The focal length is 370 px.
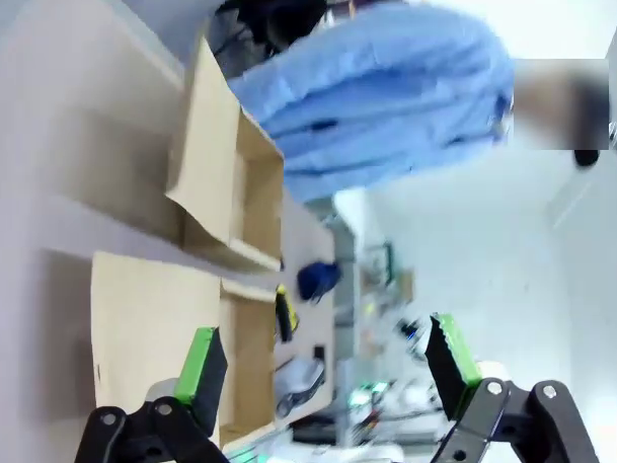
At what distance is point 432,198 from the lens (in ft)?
11.933

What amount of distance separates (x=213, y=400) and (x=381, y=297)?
2405 millimetres

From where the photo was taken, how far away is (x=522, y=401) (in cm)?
8.7

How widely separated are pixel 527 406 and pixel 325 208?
5.279ft

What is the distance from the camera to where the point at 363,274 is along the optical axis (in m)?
2.178

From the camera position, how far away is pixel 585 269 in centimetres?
250.5

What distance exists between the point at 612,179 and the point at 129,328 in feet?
10.222

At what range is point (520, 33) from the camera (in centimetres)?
225.2

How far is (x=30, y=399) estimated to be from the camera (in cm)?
26.2

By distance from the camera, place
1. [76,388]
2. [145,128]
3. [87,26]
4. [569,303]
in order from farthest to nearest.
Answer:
[569,303] > [145,128] > [87,26] > [76,388]

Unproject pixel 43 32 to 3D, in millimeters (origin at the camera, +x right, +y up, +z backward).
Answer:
(-311, 234, -303)

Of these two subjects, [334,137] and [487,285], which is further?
[487,285]

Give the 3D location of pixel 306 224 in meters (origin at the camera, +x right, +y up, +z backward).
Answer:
(-0.006, 0.021, -1.085)

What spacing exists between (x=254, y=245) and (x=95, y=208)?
354mm

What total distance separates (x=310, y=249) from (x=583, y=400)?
9.327 feet

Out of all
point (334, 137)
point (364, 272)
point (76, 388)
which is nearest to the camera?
point (76, 388)

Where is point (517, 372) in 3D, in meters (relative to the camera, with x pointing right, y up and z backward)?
(1.899, -1.274, -2.796)

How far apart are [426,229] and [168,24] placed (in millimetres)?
3028

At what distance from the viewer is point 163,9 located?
162.3cm

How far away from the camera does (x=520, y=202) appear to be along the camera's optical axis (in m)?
3.347

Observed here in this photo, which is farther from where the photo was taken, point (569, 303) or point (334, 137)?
point (569, 303)

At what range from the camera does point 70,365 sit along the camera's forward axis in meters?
0.321

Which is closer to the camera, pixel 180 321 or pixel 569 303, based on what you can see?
pixel 180 321
